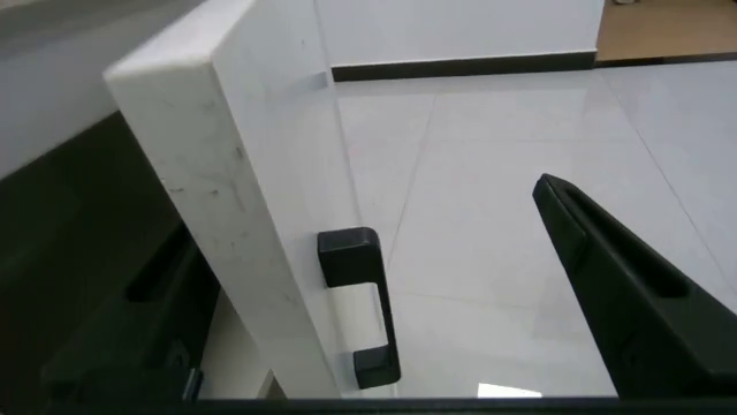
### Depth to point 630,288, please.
2.9 in.

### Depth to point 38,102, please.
7.4 in.

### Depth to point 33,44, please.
7.0 in.

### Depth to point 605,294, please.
3.2 in.

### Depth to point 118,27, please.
8.8 in.

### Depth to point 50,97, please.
7.6 in.

